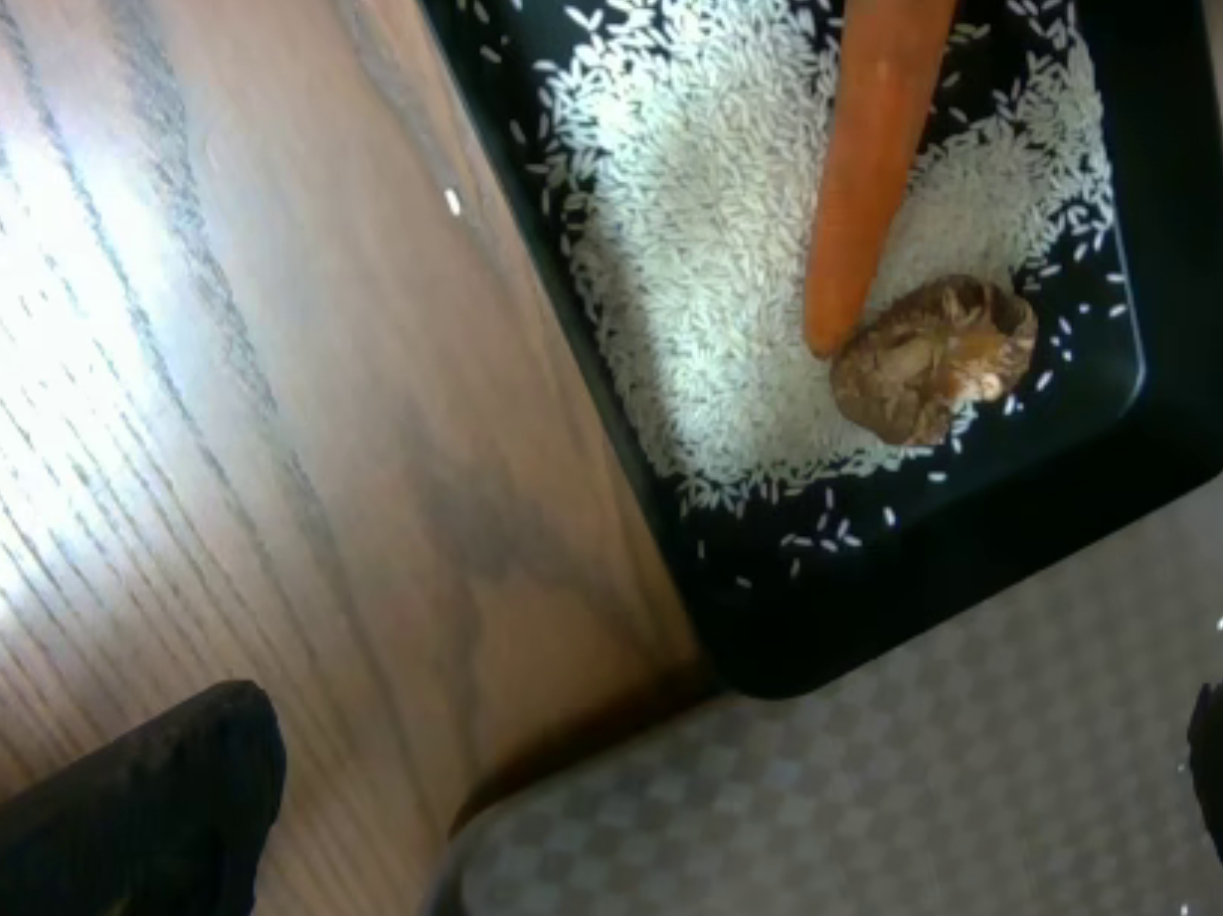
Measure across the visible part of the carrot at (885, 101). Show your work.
Actual span ≈ 2.3 cm
Edge pixels: (840, 90), (927, 111)
Span in pixels = sqrt((927 - 840)^2 + (111 - 90)^2) = 89 px
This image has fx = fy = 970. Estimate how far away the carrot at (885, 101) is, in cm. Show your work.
Distance = focal length * actual span / span in pixels = 970 * 2.3 / 89 = 25.1 cm
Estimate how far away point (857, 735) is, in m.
0.337
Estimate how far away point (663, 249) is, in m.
0.265
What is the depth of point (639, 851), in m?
0.323
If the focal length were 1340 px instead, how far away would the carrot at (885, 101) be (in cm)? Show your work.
Distance = focal length * actual span / span in pixels = 1340 * 2.3 / 89 = 34.6 cm
